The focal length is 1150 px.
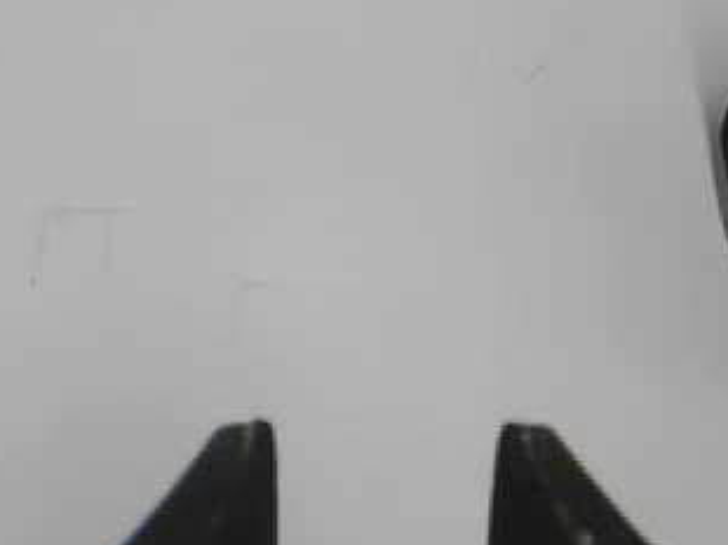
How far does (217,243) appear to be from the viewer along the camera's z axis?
0.448 metres

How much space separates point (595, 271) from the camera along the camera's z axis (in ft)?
1.470

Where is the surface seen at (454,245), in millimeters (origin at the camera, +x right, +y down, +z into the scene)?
(35, -11, 453)

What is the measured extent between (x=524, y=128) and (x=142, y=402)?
202 millimetres

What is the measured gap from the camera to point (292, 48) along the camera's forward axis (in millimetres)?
516

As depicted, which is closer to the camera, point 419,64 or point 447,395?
point 447,395

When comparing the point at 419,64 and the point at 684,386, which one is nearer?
the point at 684,386

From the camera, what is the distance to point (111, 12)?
526mm

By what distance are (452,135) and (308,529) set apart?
18.7 centimetres

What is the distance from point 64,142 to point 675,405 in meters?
0.262

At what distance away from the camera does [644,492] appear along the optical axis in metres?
0.394

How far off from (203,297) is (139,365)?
0.036 meters

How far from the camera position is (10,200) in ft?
1.497

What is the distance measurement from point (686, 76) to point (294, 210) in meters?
0.194

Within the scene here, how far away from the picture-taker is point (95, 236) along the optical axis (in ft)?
1.469

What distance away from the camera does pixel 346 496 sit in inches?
15.22

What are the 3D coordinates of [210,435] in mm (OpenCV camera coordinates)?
(-52, 55, 398)

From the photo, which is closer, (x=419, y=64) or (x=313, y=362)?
(x=313, y=362)

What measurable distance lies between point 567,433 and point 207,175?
0.579 ft

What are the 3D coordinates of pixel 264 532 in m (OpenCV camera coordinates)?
(-0.009, 0.024, 0.107)

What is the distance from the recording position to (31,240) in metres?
0.445
